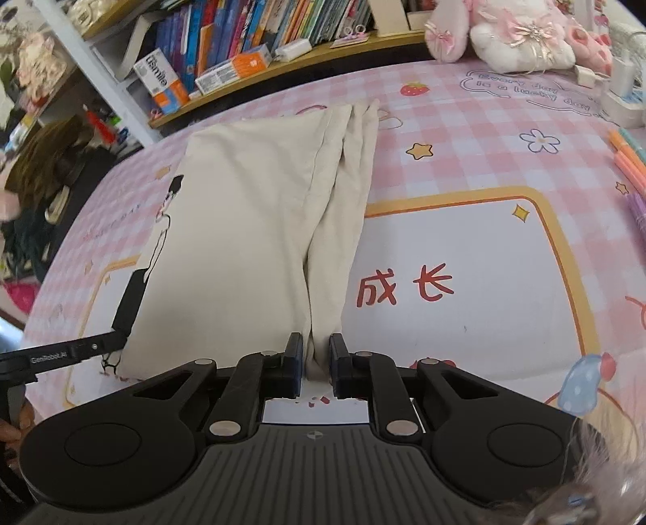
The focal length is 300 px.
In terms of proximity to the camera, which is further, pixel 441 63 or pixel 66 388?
pixel 441 63

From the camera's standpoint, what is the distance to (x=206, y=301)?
193 mm

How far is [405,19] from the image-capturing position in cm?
33.3

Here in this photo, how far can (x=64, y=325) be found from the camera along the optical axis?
328 millimetres

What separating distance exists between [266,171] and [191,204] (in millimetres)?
89

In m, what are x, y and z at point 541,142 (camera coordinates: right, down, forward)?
(0.213, -0.118, 0.202)

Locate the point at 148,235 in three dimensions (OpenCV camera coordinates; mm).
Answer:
(-210, -42, 342)

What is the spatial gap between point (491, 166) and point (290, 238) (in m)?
0.18

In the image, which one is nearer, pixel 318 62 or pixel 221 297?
pixel 221 297

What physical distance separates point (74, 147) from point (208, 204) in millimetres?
690

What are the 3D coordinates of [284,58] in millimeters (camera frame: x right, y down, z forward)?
(-49, -362, 426)

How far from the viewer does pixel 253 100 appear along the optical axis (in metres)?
0.47

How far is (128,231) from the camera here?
14.75 inches

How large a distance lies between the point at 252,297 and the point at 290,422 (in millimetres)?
80

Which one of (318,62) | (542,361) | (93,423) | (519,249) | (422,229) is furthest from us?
(318,62)

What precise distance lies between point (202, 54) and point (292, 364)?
61.8 centimetres

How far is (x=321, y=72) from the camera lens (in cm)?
43.9

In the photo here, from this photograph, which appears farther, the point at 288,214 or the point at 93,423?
the point at 288,214

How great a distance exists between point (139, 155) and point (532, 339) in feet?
2.41

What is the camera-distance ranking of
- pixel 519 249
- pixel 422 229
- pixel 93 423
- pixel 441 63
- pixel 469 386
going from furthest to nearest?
pixel 441 63, pixel 422 229, pixel 519 249, pixel 469 386, pixel 93 423

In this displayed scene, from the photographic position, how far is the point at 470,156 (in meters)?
0.22

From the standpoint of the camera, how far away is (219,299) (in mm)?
191

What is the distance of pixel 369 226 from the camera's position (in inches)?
8.70
